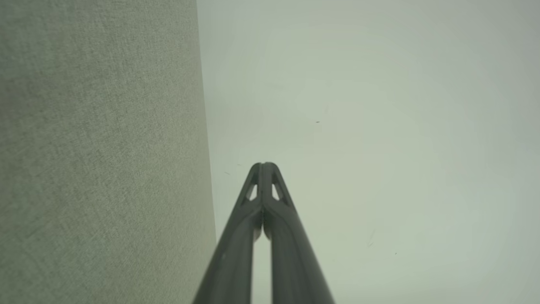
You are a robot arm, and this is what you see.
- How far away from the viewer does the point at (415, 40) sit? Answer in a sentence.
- In camera coordinates, the point at (415, 40) has a depth of 47.6 centimetres.
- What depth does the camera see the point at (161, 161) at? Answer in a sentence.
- The estimated depth of the point at (161, 161) from the camera is 20.1 centimetres.
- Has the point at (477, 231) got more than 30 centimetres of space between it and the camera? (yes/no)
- yes
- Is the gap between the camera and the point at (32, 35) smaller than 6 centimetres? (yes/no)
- no
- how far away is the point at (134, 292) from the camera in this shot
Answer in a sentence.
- The point at (134, 292) has a depth from the camera of 18.7 centimetres.
